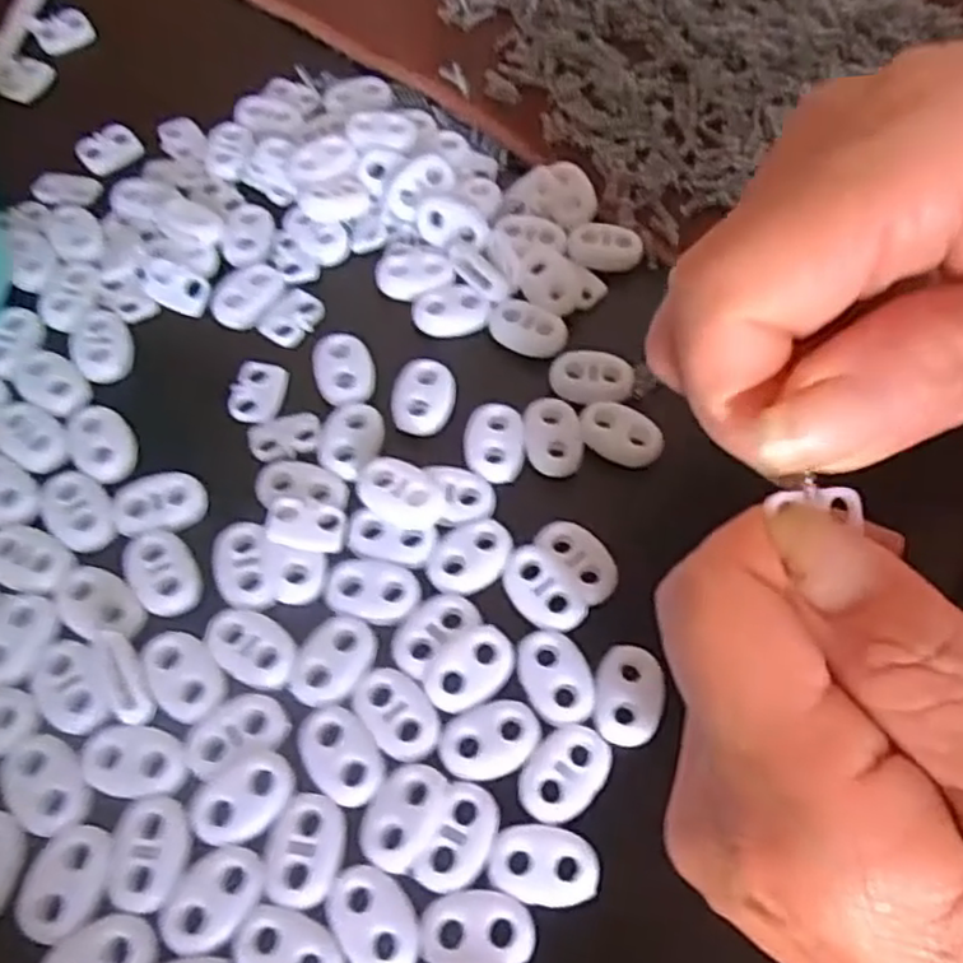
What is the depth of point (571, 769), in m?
0.190
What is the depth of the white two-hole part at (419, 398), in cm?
23.6
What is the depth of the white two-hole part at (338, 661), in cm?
20.2
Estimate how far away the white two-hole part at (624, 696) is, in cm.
20.0
